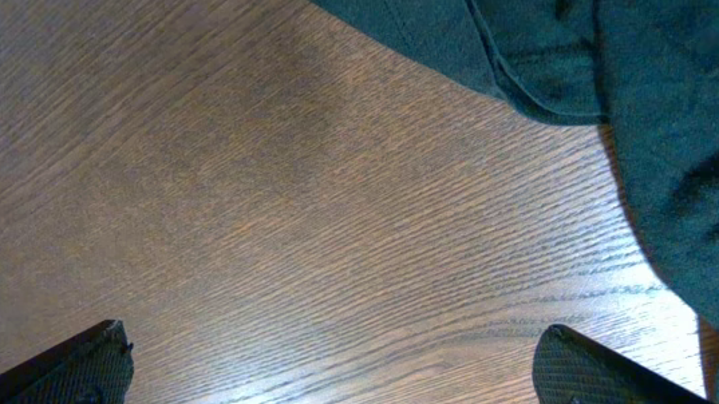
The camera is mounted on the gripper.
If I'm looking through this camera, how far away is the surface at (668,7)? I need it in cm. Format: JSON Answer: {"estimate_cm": 14.6}
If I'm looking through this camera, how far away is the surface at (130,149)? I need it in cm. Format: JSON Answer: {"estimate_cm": 20.6}
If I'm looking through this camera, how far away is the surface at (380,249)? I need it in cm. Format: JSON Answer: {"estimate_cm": 19.7}
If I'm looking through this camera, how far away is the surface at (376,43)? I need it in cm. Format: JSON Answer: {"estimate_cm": 17.2}
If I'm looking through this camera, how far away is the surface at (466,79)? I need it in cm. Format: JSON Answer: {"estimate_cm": 16.8}
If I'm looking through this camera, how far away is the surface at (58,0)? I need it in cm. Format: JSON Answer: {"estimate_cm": 19.0}
